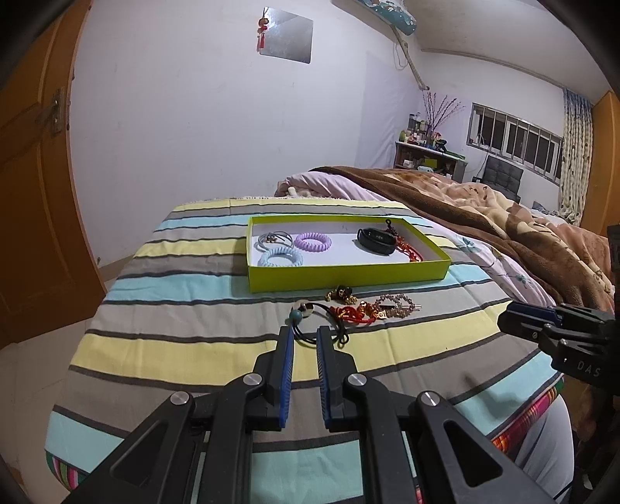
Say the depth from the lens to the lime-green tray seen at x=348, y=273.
About 27.1 cm
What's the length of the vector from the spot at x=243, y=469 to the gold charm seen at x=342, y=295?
About 23.0 cm
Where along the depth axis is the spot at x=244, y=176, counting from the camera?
About 135.8 cm
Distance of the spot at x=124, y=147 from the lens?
About 80.3 cm
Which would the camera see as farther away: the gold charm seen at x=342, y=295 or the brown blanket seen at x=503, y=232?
The brown blanket
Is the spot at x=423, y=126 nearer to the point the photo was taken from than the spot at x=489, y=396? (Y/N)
N
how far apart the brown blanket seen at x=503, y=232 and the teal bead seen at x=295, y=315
About 87.4 cm
